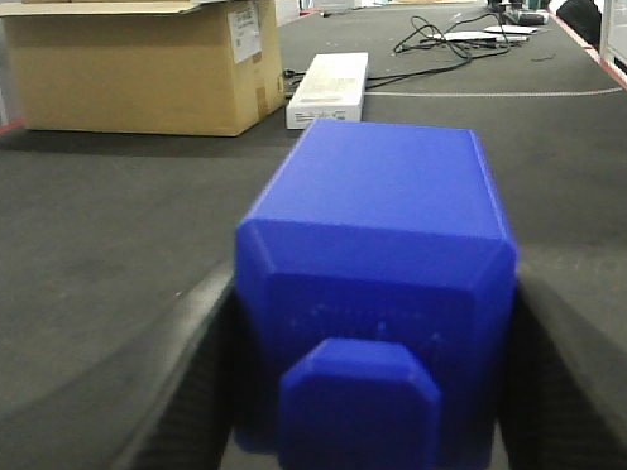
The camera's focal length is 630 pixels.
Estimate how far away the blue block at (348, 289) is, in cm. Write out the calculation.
Physical size ≈ 4.3 cm
Opposite edges: (237, 279), (509, 304)
Size in the image = sqrt((509 - 237)^2 + (304 - 279)^2) = 273 px
Distance from the camera = focal length * physical size / size in the image = 630 * 4.3 / 273 = 9.9 cm
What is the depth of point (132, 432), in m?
0.07
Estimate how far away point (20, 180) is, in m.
0.99
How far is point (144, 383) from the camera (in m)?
0.08
